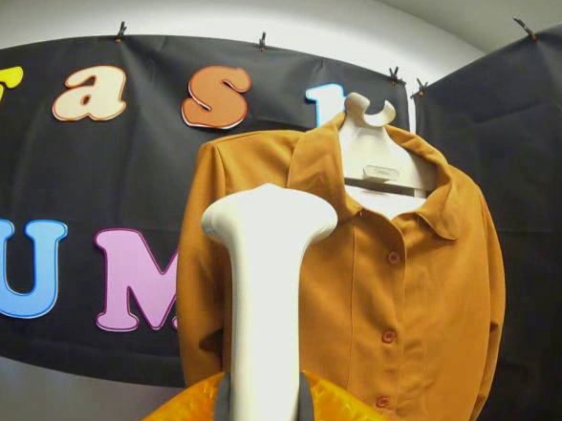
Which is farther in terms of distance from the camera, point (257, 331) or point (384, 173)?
point (384, 173)

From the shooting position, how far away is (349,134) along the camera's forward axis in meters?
0.386

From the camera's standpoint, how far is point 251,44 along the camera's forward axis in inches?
39.60

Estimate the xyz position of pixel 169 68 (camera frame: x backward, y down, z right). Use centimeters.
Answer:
(-88.3, -54.5, -35.2)

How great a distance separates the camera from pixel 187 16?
96.3 cm

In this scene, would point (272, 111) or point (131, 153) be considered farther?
point (272, 111)

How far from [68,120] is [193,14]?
0.689m

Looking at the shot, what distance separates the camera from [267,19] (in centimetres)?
107.7

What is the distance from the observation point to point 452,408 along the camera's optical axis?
0.986 feet

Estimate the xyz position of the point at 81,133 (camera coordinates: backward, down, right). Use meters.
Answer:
(-0.761, -0.278, -0.576)

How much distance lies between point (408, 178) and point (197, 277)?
0.289m

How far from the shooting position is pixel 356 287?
1.017 ft

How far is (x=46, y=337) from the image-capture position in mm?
622

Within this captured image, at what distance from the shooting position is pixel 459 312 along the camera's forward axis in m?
0.336

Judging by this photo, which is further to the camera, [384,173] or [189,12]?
[189,12]

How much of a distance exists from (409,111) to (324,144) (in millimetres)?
1120

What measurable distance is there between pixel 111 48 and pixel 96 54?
0.059 m
